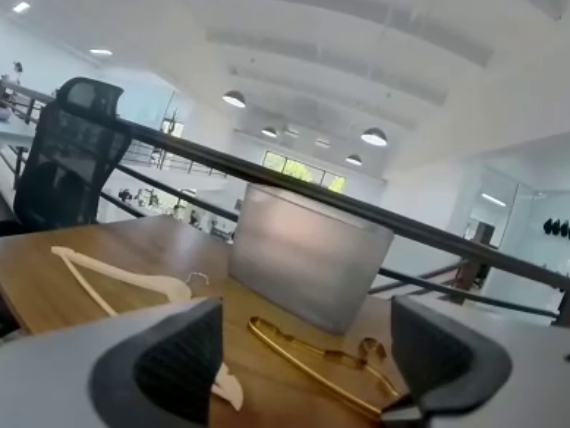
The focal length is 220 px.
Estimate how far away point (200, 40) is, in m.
4.176
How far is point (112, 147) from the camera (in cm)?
73.3
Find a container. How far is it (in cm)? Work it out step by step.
Location: (302, 258)
Opposite edges: (236, 231), (370, 285)
Size in pixels = √((370 − 236)² + (285 − 231)²) = 144 px
True size ≈ 31.7 cm
Depth = focal length × true size / size in pixels = 220 × 31.7 / 144 = 48.4 cm
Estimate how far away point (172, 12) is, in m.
3.095
